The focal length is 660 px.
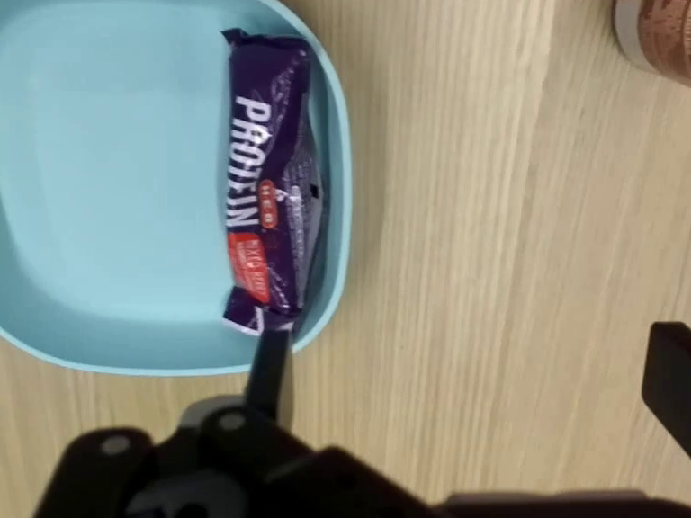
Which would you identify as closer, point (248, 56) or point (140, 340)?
point (248, 56)

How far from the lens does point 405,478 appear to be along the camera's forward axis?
403mm

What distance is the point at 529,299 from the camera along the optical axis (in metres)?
0.350

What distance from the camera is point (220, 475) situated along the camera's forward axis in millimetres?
104

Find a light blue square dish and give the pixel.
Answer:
(97,141)

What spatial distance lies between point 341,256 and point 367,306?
5.5 centimetres

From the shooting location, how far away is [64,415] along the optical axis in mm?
378

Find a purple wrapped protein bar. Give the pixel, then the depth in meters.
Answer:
[269,168], 0.280 meters

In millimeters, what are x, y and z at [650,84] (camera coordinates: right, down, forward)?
(140, -80, 304)

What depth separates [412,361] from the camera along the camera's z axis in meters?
0.366

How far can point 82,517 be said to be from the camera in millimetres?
88

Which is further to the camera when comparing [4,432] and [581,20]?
[4,432]

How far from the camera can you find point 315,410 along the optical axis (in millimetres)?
379

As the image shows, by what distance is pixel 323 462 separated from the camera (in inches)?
3.70

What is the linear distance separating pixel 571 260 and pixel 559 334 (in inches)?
1.76

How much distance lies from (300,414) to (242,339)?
0.218 feet

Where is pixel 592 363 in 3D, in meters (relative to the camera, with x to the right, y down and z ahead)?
(0.139, 0.059, 0.368)

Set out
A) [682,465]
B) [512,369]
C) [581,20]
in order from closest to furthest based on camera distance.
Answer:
1. [581,20]
2. [512,369]
3. [682,465]

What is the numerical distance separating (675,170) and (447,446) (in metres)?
0.198
